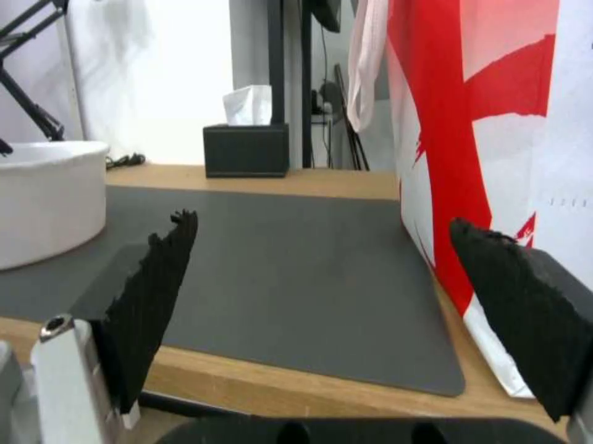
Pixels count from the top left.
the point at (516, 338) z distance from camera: 90 mm
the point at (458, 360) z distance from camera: 225 mm
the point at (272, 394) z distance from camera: 216 mm
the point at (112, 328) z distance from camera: 74 mm
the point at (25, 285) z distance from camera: 329 mm
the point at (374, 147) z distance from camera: 2895 mm
